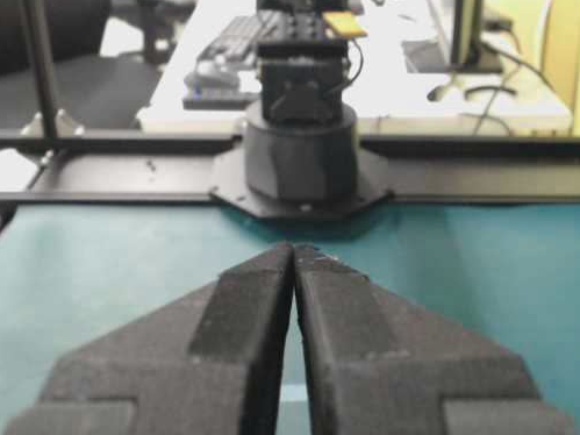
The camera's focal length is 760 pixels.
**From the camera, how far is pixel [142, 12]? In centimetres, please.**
It's 219.8 cm away.

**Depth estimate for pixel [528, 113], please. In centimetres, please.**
Roughly 112.8 cm from the viewpoint.

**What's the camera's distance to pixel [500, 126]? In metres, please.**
It's 1.126 m away.

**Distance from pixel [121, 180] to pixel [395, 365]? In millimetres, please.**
Looks like 810 mm.

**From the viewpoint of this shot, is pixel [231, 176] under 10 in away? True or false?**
False.

